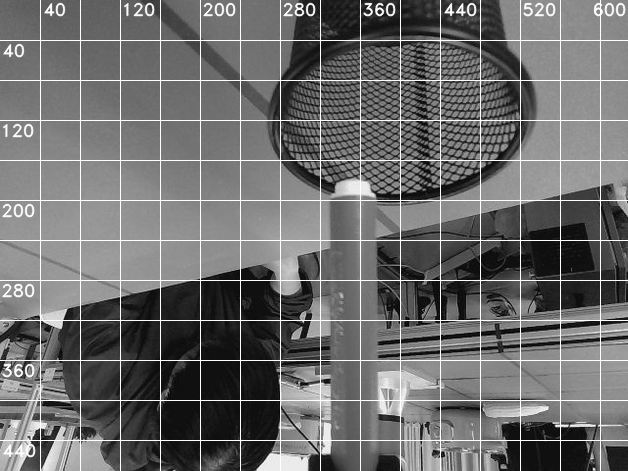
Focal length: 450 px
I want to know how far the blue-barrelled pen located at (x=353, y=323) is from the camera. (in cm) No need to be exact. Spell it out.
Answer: Thirteen centimetres
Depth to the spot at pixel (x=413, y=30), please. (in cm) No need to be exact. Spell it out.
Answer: Twelve centimetres
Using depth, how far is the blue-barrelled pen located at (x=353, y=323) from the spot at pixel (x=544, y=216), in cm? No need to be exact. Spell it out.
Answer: One hundred forty-five centimetres
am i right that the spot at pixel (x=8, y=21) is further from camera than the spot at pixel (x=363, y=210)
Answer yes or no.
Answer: Yes
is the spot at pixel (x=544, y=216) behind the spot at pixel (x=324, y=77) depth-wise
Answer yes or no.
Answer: Yes
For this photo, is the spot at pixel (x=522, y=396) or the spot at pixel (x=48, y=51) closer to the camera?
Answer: The spot at pixel (x=48, y=51)
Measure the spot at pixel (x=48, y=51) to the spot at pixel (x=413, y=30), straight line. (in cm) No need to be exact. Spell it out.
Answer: Twenty-three centimetres
